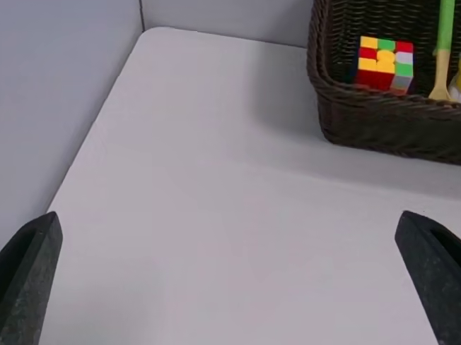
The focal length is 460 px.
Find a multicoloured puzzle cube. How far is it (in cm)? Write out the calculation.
Position in the image: (384, 73)
Edges: (357, 61), (412, 69)
Size in the image = √((412 − 357)² + (69 − 61)²) = 56 px
Real size ≈ 5.7 cm
Distance from the camera = focal length × real size / size in the image = 460 × 5.7 / 56 = 46.8 cm
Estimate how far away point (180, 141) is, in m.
0.505
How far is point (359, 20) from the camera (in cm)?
52.2
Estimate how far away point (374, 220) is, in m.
0.443
